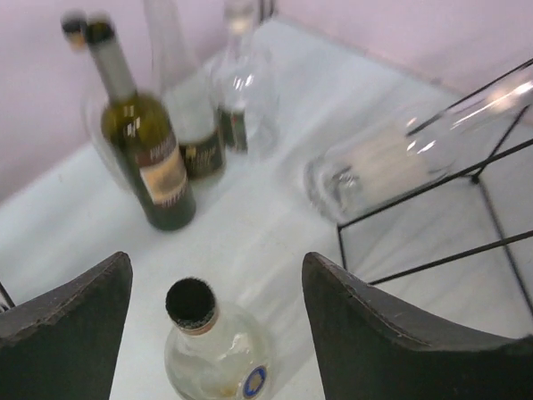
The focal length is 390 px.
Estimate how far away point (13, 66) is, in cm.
55.2
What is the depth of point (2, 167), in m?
0.631
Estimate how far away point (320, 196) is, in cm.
50.5
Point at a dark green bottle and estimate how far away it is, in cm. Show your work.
Location: (136, 125)
Opposite edges: (103, 132), (159, 102)
Size in pixels = √((159 − 103)² + (132 − 102)²) = 64 px
Real size ≈ 6.6 cm
Distance from the camera = focal length × real size ÷ size in pixels = 390 × 6.6 ÷ 64 = 40.2 cm
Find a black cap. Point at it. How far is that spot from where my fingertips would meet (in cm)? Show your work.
Where the fingertips would meet: at (214, 261), depth ≈ 14.9 cm
Black cap: at (190, 299), depth ≈ 21.7 cm
Forward = object depth − fingertip depth = 21.7 − 14.9 = 6.8 cm
Right of the fingertips ≈ -1.4 cm
Down from the fingertips ≈ 3.0 cm
Straight-line distance = √(forward² + right² + down²) = √(6.8² + (-1.4)² + 3.0²) = 7.6 cm
